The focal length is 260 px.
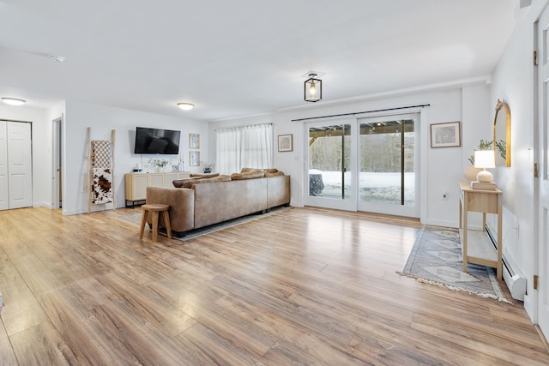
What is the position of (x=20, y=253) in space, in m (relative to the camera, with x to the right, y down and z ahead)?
(-3.01, 0.83, 3.05)

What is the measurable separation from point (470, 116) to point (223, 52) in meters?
3.85

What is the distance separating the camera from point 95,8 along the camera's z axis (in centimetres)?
213

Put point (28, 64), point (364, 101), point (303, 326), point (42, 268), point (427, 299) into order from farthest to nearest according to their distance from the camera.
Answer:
point (364, 101) > point (28, 64) > point (42, 268) > point (427, 299) > point (303, 326)

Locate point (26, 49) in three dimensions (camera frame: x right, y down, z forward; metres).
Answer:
(-2.78, -1.50, 2.88)

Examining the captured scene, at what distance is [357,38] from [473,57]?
5.55ft

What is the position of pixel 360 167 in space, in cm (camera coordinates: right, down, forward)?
(180, -32, 537)

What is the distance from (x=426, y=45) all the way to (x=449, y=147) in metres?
2.10

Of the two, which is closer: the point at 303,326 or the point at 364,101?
the point at 303,326

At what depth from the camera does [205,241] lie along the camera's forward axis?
3529 mm

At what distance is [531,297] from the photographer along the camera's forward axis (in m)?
1.75

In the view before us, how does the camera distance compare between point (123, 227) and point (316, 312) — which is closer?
point (316, 312)

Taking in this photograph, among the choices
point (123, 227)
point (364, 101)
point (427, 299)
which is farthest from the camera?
point (364, 101)

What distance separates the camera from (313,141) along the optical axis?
6.07 m

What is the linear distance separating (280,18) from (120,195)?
561 centimetres

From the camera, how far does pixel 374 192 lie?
5273 mm

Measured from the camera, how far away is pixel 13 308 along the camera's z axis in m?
1.89

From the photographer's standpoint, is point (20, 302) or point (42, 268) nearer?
point (20, 302)

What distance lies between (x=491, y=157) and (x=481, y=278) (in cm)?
121

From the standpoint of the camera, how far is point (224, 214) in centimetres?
432

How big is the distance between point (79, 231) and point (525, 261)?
210 inches

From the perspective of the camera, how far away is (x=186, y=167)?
754 centimetres

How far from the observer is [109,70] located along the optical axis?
3580 mm
